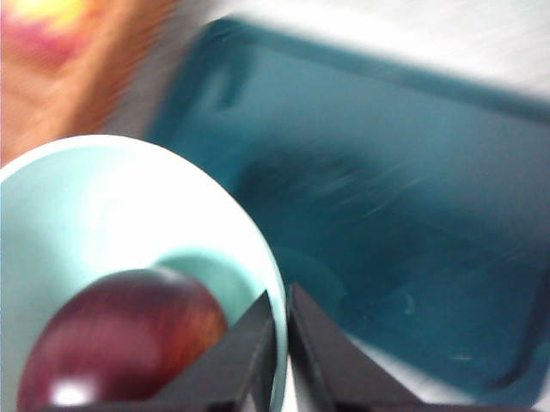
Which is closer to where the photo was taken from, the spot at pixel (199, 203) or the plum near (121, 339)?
the plum near (121, 339)

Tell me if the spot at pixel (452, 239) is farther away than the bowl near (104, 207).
yes

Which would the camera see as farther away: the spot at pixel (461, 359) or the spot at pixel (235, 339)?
the spot at pixel (461, 359)

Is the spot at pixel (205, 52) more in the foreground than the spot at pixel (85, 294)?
no

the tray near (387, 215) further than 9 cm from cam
yes

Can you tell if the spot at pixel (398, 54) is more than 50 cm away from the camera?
no

